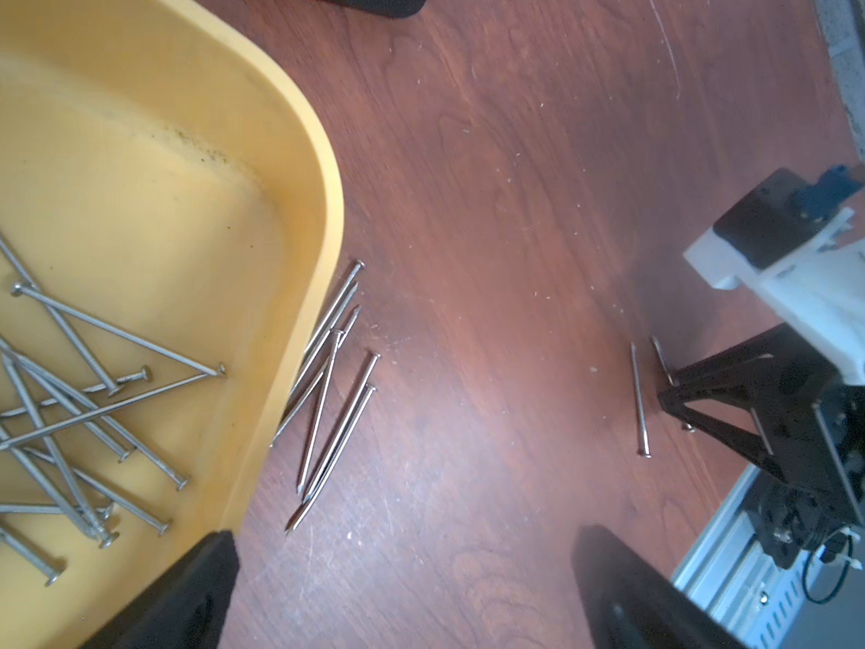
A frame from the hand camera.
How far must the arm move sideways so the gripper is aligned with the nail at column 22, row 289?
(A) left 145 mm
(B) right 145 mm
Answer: (A)
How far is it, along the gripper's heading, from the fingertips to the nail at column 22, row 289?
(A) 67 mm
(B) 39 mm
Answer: (A)
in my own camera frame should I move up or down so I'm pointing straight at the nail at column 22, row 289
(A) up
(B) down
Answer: (A)
